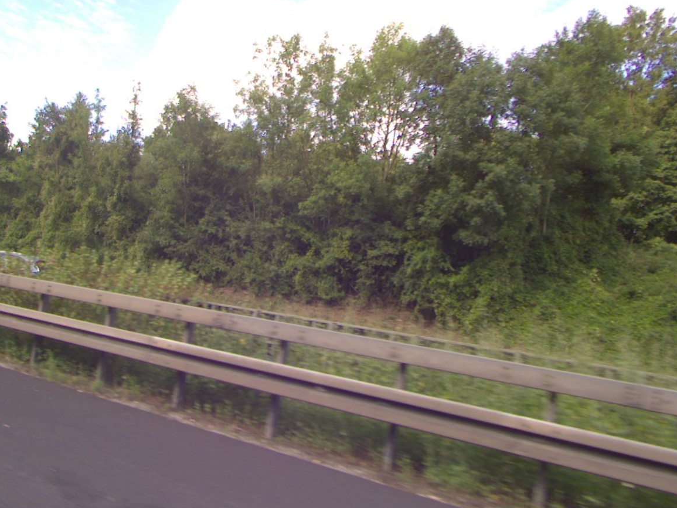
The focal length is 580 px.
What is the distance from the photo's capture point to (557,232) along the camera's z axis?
89.7ft

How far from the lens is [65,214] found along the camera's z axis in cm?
3629

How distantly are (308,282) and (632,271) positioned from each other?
14.9 metres

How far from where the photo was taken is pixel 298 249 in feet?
99.2

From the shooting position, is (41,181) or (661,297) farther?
(41,181)

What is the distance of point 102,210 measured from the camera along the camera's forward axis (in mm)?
33804

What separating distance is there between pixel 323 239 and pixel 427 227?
6342 mm

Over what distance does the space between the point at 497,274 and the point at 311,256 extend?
29.1ft

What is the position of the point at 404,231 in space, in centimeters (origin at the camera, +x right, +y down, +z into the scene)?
(283, -97, 2659)

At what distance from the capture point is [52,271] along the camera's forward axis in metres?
8.30

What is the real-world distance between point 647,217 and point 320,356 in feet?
105

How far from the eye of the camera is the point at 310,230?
30667mm

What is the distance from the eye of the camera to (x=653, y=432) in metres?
5.39

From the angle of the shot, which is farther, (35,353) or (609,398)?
(35,353)

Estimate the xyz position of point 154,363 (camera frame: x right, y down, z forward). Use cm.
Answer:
(-214, 123, 646)

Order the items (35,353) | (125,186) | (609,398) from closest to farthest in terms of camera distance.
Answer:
(609,398)
(35,353)
(125,186)

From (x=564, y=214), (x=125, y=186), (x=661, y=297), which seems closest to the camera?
(x=661, y=297)

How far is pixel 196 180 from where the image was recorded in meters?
33.6

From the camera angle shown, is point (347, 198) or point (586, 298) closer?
point (586, 298)

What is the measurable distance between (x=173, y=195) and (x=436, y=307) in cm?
1539

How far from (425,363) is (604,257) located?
25825mm

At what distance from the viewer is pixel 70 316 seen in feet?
25.5

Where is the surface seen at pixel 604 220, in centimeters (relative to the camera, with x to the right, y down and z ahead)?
(1187, -139, 2834)
